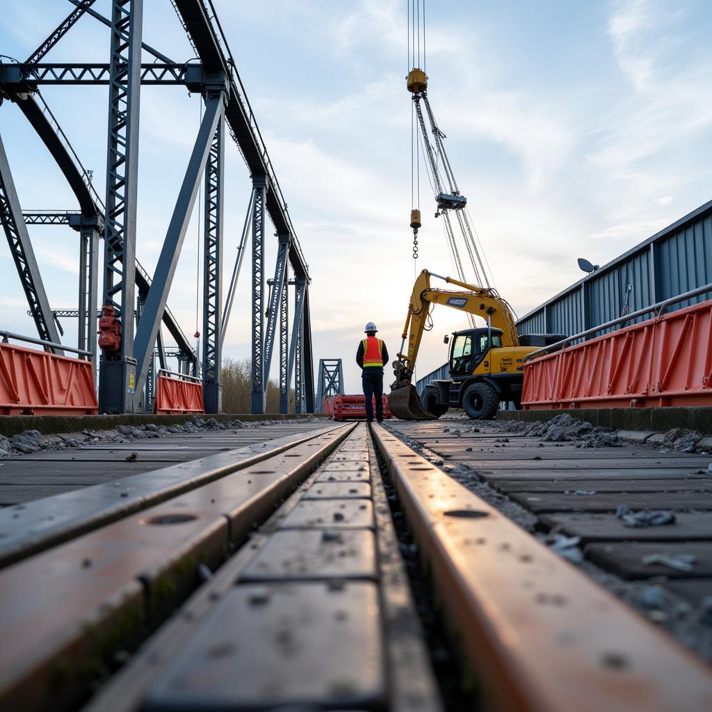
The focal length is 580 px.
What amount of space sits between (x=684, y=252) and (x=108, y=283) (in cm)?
1027

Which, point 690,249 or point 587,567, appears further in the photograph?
point 690,249

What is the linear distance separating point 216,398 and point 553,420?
9387 mm

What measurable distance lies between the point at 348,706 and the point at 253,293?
793 inches

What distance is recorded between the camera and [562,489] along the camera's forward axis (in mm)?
2254

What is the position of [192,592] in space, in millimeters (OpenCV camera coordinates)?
(-293, 422, 1031)

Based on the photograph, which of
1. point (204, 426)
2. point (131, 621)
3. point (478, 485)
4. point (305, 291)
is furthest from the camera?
point (305, 291)

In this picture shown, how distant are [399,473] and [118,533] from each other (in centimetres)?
122

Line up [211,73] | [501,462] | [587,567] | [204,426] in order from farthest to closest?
1. [211,73]
2. [204,426]
3. [501,462]
4. [587,567]

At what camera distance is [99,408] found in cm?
848

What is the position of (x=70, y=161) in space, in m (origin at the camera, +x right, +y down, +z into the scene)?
(-8.60, -5.86, 17.39)

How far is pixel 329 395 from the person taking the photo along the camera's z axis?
53156 millimetres

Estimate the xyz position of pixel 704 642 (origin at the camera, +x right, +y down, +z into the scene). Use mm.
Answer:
(465, 383, 770)

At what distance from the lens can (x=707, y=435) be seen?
426cm

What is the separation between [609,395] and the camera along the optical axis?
21.7 feet

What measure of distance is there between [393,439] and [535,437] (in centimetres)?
200

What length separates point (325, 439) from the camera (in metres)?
4.91

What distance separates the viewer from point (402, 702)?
1.95 feet

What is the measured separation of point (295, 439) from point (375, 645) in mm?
4308

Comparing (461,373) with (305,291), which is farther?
(305,291)

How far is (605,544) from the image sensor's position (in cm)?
131

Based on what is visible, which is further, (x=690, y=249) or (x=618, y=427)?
(x=690, y=249)

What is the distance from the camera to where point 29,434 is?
485 cm
